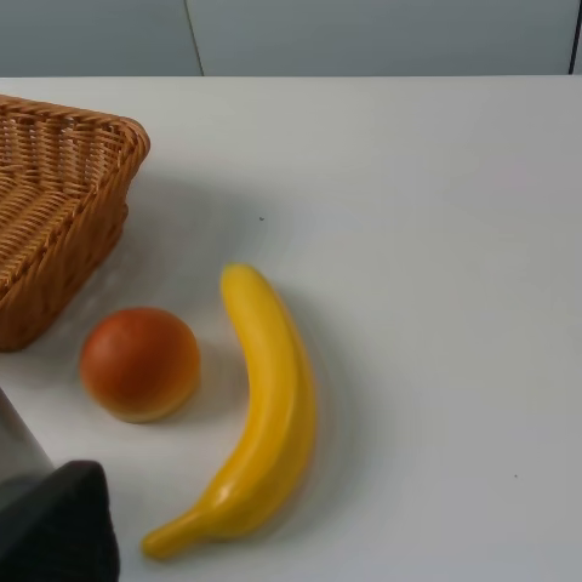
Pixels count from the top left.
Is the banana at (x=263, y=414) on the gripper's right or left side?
Looks like left.
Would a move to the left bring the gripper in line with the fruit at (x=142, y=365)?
yep
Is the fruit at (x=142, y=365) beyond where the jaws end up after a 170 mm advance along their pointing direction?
yep
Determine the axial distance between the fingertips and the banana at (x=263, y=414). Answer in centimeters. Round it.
That'd be 23 cm.
